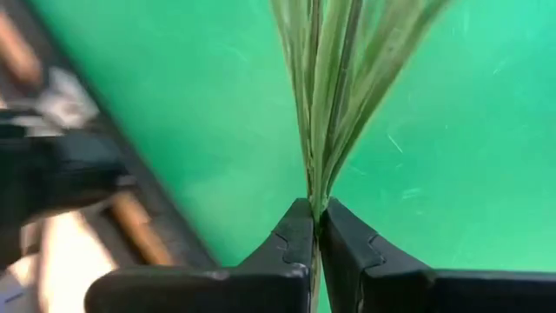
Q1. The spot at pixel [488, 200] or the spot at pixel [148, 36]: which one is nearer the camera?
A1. the spot at pixel [488, 200]

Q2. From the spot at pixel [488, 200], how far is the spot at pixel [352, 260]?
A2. approx. 20.7 centimetres

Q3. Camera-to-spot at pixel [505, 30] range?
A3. approx. 19.6 centimetres

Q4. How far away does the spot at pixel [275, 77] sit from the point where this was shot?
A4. approx. 23.4 centimetres

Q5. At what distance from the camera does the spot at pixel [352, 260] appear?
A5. approx. 6.0 centimetres

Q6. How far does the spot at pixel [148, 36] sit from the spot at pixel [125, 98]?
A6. approx. 6.1 centimetres

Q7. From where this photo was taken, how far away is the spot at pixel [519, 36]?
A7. approx. 19.4 centimetres

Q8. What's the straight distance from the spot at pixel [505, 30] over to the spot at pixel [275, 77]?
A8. approx. 16.8 centimetres

